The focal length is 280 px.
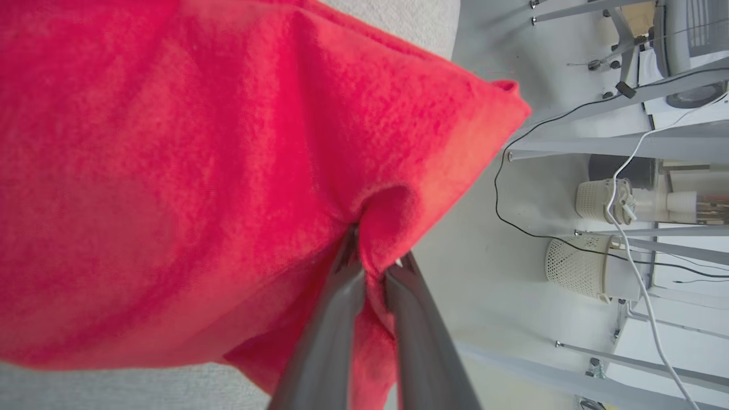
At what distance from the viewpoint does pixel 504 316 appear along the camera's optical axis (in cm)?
106.0

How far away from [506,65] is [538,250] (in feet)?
2.60

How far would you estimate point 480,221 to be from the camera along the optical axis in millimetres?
949

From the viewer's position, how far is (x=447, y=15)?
0.849 ft

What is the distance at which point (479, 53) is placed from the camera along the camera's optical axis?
983mm

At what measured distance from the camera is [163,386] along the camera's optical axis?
0.14 meters

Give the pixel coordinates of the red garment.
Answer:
(199, 170)

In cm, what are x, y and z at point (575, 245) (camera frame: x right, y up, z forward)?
(97.0, -18.6, 125.8)

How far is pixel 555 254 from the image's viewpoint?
1.28 metres

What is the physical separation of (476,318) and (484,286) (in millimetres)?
113

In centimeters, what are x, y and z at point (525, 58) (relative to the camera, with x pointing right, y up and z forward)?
(68.9, 62.4, 116.7)

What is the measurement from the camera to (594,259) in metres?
1.19

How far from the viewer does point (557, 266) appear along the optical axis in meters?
1.27
